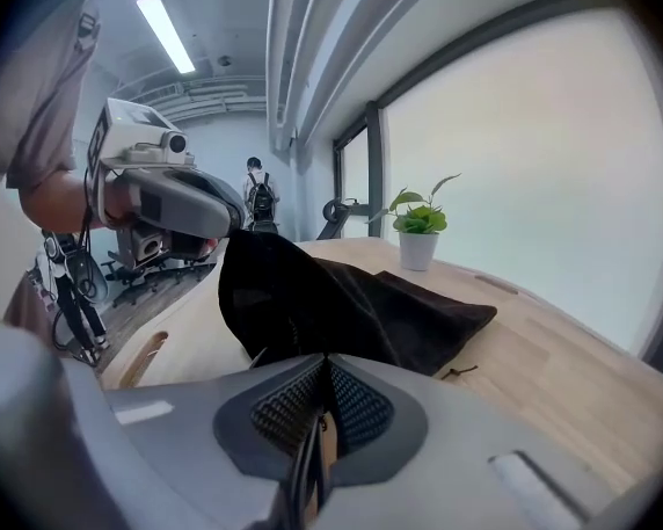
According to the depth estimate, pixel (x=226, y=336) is 21.3 cm from the camera.
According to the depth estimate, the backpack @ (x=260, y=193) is 187.7 cm from the camera.
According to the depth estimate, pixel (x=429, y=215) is 38.8 cm from the camera.
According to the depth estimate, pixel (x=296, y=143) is 238.3 cm from the camera.
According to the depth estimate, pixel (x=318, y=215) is 220.8 cm from the camera.
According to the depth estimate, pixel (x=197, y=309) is 27.9 cm from the camera.
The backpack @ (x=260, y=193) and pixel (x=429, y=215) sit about 196.6 cm from each other.
